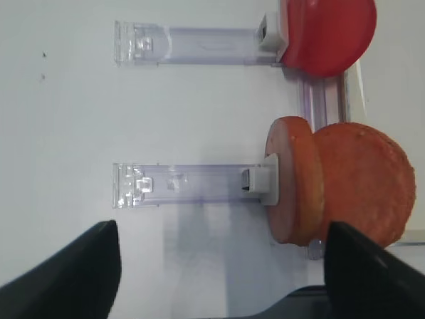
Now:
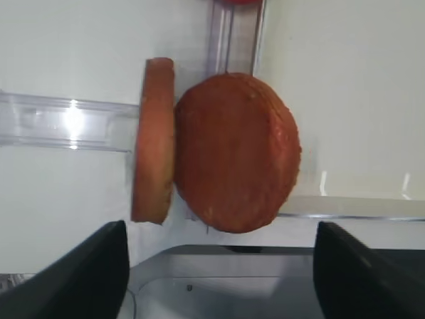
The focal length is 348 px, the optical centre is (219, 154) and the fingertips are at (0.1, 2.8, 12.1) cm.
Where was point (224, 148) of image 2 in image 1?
[344, 179]
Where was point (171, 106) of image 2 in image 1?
[313, 140]
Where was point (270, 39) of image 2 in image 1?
[353, 102]
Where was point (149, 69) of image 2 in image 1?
[286, 121]
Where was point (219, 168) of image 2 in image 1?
[343, 196]
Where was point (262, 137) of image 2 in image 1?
[378, 162]
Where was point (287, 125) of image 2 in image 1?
[398, 150]
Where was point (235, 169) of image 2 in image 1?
[359, 194]
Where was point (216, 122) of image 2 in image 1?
[332, 160]
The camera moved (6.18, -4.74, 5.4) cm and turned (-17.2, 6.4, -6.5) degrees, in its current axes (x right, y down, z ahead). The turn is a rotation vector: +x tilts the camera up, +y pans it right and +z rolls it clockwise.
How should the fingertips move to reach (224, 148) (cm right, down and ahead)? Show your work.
In image 1: (344, 179)
Lens distortion: small
With the camera's turn undone = (344, 179) rotated by (17.2, -6.4, 6.5) degrees = (306, 86)
Parallax in x = 306 - 224 = 82 px
Pixels from centre = 306 - 219 = 87 px
Depth = (focal length · move right - pixels from centre · move ahead) / parallax = (348 · 6.18 - 87 · 5.4) / 82 = (2150.64 - 469.8) / 82 = 1680.84 / 82 = 20.5 cm
Right of the camera = (x - centre x) · depth / focal length = (224 - 219) · 20.5 / 348 = 0.3 cm
Down from the camera = (y - centre y) · depth / focal length = (148 - 154) · 20.5 / 348 = -0.4 cm
Offset = (right, down, depth) - fingertips = (0.3, -0.4, 20.5) - (0.1, 2.8, 12.1) = (0.2, -3.2, 8.4) cm
Between the fingers? no
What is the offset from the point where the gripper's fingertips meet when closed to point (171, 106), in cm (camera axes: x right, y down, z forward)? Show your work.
In image 1: (313, 140)
Lens distortion: small
With the camera's turn undone = (313, 140) rotated by (17.2, -6.4, 6.5) degrees = (283, 42)
Parallax in x = 283 - 171 = 112 px
Pixels from centre = 283 - 219 = 64 px
Depth = (focal length · move right - pixels from centre · move ahead) / parallax = (348 · 6.18 - 64 · 5.4) / 112 = (2150.64 - 345.6) / 112 = 1805.04 / 112 = 16.1 cm
Right of the camera = (x - centre x) · depth / focal length = (171 - 219) · 16.1 / 348 = -2.2 cm
Down from the camera = (y - centre y) · depth / focal length = (106 - 154) · 16.1 / 348 = -2.2 cm
Offset = (right, down, depth) - fingertips = (-2.2, -2.2, 16.1) - (0.1, 2.8, 12.1) = (-2.3, -5.0, 4.0) cm
Between the fingers? no
